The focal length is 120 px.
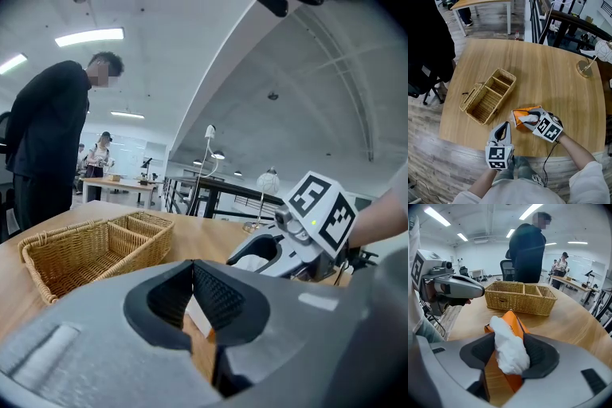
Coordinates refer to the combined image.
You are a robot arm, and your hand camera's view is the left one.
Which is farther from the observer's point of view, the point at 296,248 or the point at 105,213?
the point at 105,213

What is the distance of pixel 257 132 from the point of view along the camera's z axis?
4023 millimetres

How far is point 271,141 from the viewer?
4.439 meters

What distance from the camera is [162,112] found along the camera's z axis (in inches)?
154.67

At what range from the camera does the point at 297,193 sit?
0.153 meters

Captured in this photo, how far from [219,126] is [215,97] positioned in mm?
1511

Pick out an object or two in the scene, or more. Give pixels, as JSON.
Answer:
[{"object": "wicker basket", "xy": [135, 248]}]

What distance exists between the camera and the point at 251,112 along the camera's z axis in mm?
3061

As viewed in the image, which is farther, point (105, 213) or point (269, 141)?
point (269, 141)

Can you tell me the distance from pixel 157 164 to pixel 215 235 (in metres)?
5.212

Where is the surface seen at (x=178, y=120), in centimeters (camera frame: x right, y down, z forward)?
(-100.8, -354.4, 440.8)

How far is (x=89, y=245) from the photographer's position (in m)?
0.174

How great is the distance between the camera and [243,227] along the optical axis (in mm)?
747

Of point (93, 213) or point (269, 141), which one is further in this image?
point (269, 141)

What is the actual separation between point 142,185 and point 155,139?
3.753m

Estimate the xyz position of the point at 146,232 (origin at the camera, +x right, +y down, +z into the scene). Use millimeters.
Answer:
(-143, 75, 280)

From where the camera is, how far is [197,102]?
4.737ft

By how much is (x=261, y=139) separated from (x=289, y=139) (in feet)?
3.714
